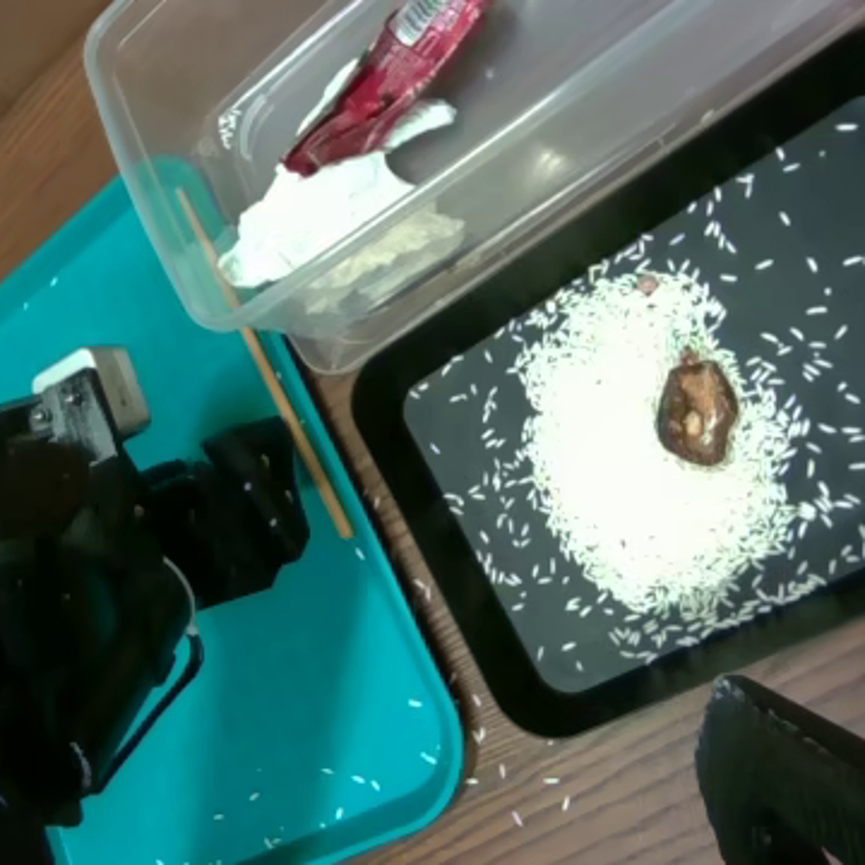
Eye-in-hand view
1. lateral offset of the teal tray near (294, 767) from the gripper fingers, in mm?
left by 16 millimetres
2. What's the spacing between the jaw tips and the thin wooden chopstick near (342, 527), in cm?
31.2 centimetres
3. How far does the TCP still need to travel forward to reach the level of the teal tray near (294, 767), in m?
0.229 metres
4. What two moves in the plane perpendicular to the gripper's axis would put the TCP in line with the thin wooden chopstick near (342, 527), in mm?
right by 8 millimetres, then down by 144 millimetres
